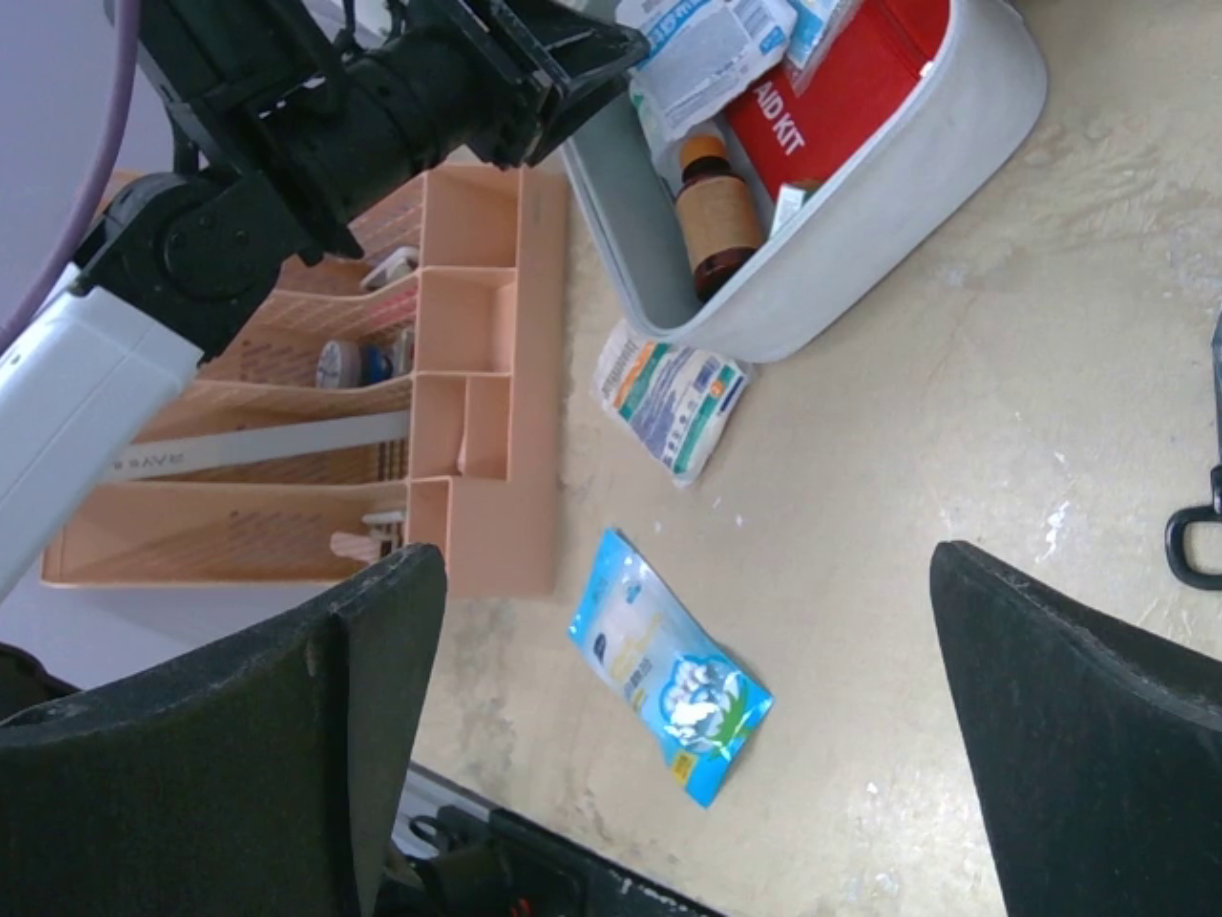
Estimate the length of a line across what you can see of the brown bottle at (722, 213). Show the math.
Physical size ≈ 4.2 cm
Edge pixels: (681, 223), (753, 206)
Apparent size = √((753 − 681)² + (223 − 206)²) = 74 px
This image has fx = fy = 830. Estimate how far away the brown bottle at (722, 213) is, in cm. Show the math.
Depth = focal length × physical size / apparent size = 830 × 4.2 / 74 = 47.1 cm
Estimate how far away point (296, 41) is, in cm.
34.4
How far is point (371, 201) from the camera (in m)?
0.387
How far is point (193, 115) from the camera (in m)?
0.332
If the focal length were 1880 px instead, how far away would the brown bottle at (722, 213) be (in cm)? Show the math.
Depth = focal length × physical size / apparent size = 1880 × 4.2 / 74 = 106.7 cm
